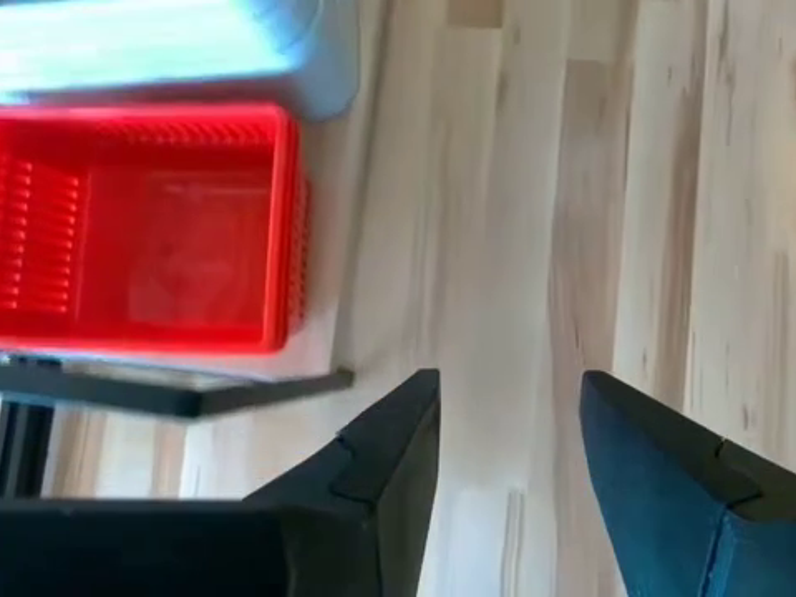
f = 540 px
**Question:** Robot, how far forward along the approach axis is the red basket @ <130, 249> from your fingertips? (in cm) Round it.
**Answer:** roughly 22 centimeters

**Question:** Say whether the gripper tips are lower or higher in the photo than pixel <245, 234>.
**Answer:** lower

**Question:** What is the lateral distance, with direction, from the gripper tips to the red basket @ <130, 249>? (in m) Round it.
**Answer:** left by 0.22 meters

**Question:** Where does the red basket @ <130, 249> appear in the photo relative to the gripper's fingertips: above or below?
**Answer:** above

